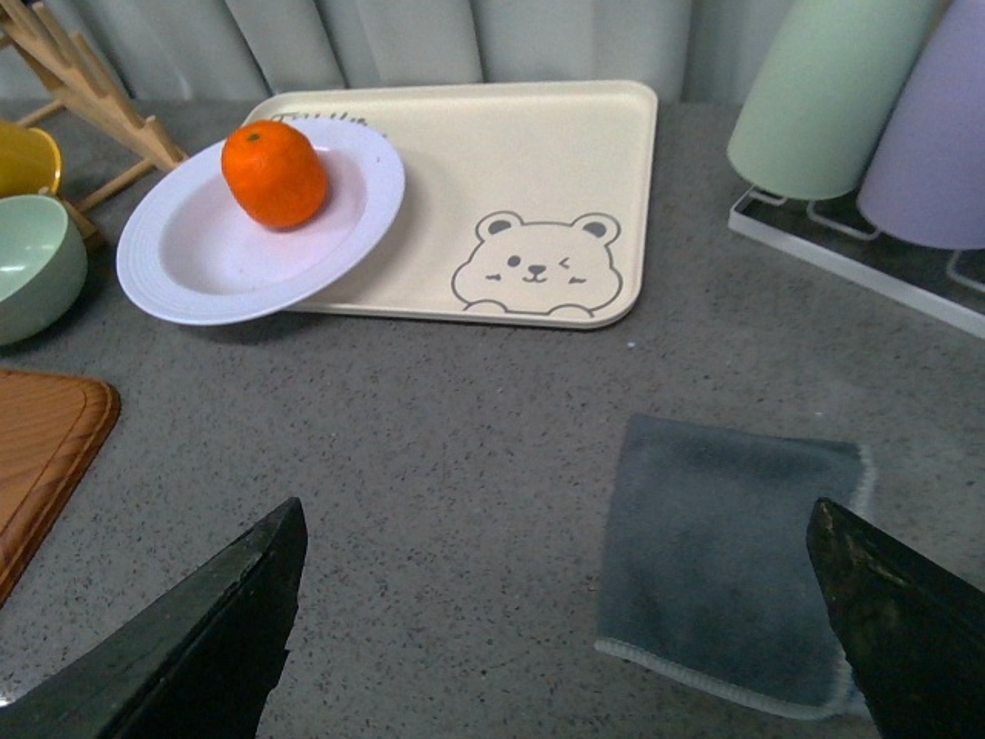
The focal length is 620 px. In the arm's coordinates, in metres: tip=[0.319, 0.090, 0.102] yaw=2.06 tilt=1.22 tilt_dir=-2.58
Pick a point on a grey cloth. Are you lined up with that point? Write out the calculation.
Grey cloth: at (710, 593)
Going straight down, the gripper lands at: (599, 737)
Error right in the image ≈ 0.056 m
Error up in the image ≈ 0.055 m
Image right, in the arm's axes = (cos(yaw), sin(yaw)) = (cos(2.06), sin(2.06)) = (-0.470, 0.883)
Image up, in the arm's axes = (-sin(yaw), cos(yaw)) = (-0.883, -0.470)
Move = error right * image right + error up * image up = 0.056 * (-0.470, 0.883) + 0.055 * (-0.883, -0.470) = (-0.075, 0.024) m
Goal = tip + move = (0.319, 0.090) + (-0.075, 0.024) = (0.244, 0.114) m
Distance to move = sqrt((-0.075)^2 + 0.024^2) = 0.079 m
Lined up (within 0.02 m)? 0.079 >= 0.02, so no
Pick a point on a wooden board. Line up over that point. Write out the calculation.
Wooden board: at (56, 416)
Going straight down, the gripper lands at: (599, 737)
Error right in the image ≈ -0.340 m
Error up in the image ≈ 0.189 m
Image right, in the arm's axes = (cos(yaw), sin(yaw)) = (cos(2.06), sin(2.06)) = (-0.470, 0.883)
Image up, in the arm's axes = (-sin(yaw), cos(yaw)) = (-0.883, -0.470)
Move = error right * image right + error up * image up = -0.340 * (-0.470, 0.883) + 0.189 * (-0.883, -0.470) = (-0.007, -0.389) m
Goal = tip + move = (0.319, 0.090) + (-0.007, -0.389) = (0.312, -0.299) m
Distance to move = sqrt((-0.007)^2 + (-0.389)^2) = 0.389 m
Already lined up (within 0.02 m)? 0.389 >= 0.02, so no
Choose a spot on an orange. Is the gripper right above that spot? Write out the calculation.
Orange: at (274, 176)
Going straight down, the gripper lands at: (599, 737)
Error right in the image ≈ -0.194 m
Error up in the image ≈ 0.347 m
Image right, in the arm's axes = (cos(yaw), sin(yaw)) = (cos(2.06), sin(2.06)) = (-0.470, 0.883)
Image up, in the arm's axes = (-sin(yaw), cos(yaw)) = (-0.883, -0.470)
Move = error right * image right + error up * image up = -0.194 * (-0.470, 0.883) + 0.347 * (-0.883, -0.470) = (-0.215, -0.334) m
Goal = tip + move = (0.319, 0.090) + (-0.215, -0.334) = (0.104, -0.244) m
Distance to move = sqrt((-0.215)^2 + (-0.334)^2) = 0.397 m
Lined up (within 0.02 m)? 0.397 >= 0.02, so no
